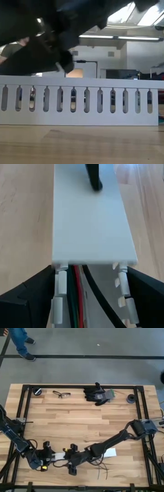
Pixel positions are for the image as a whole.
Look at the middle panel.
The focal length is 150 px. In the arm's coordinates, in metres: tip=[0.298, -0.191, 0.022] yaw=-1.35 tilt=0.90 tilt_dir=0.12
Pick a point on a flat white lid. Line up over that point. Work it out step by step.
Flat white lid: pixel (90, 218)
Where the gripper would land: (84, 273)
Error right in the picture: about 0.000 m
Error up in the picture: about 0.030 m
Picture right, in the arm's axes = (cos(yaw), sin(yaw)) = (cos(-1.35), sin(-1.35)) = (0.219, -0.976)
Picture up, in the arm's axes = (-sin(yaw), cos(yaw)) = (0.976, 0.219)
Move = error right * picture right + error up * picture up = 0.000 * (0.219, -0.976) + 0.030 * (0.976, 0.219) = (0.029, 0.007) m
New position = tip + move = (0.298, -0.191) + (0.029, 0.007) = (0.327, -0.184) m
Length of the move = sqrt(0.029^2 + 0.007^2) = 0.030 m
Lined up before the move (within 0.02 m)? 0.030 >= 0.02, so no
